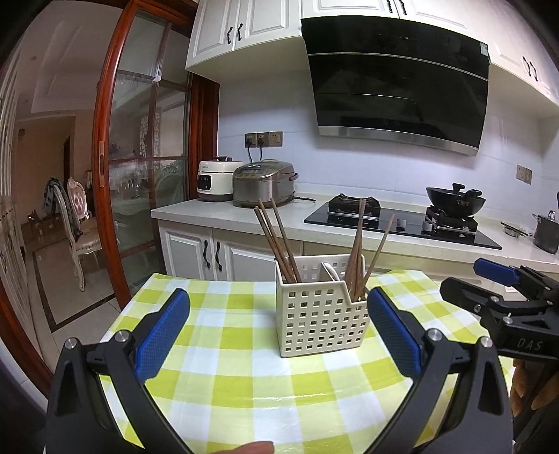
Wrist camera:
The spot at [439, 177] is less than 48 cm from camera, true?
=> no
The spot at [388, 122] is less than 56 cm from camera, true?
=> no
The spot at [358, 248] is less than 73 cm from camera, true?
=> yes
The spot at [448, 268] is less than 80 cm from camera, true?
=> yes
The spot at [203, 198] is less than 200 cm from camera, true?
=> yes
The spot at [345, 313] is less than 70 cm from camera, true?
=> yes
